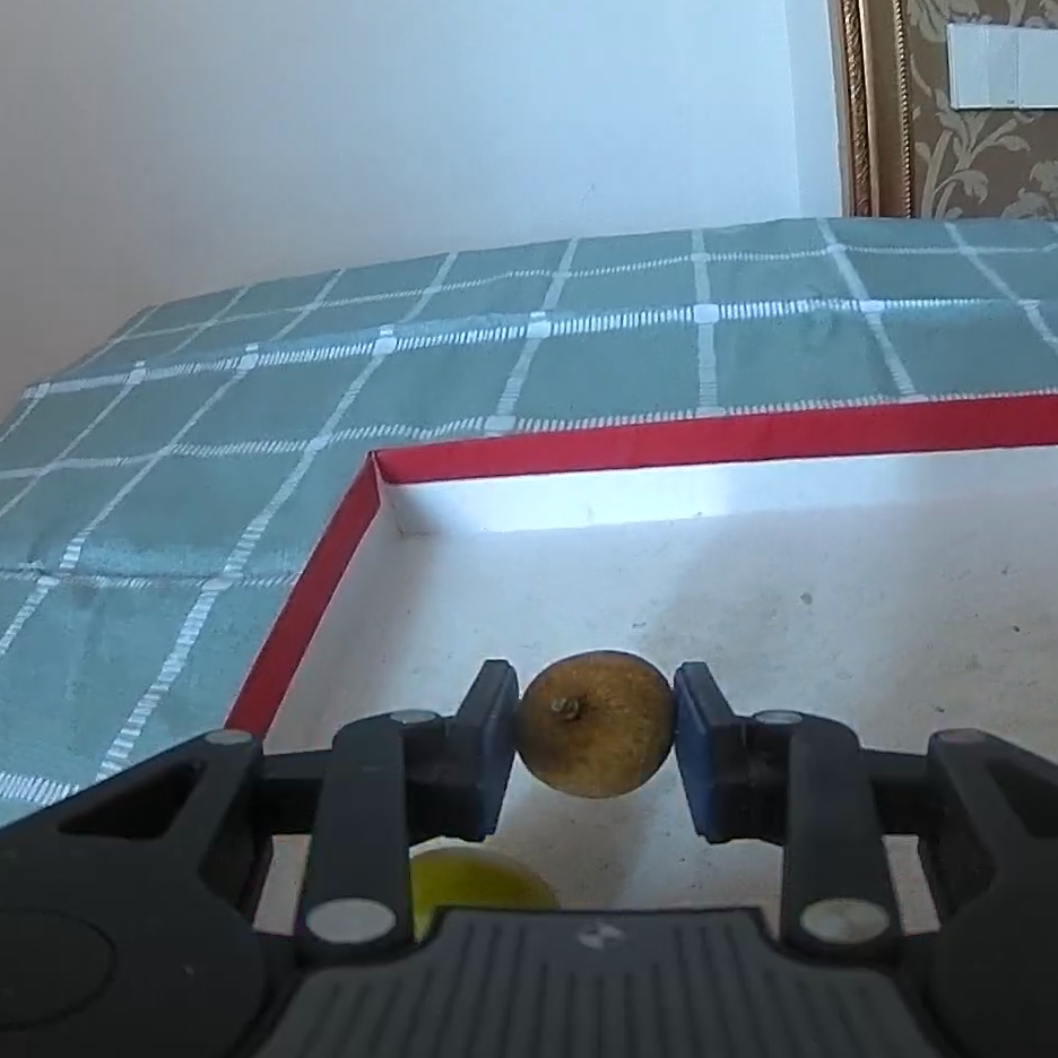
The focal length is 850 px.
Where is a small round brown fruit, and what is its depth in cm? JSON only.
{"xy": [597, 738], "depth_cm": 13.2}
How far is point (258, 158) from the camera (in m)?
0.72
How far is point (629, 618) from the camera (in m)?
0.24
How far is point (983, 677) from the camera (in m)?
0.21
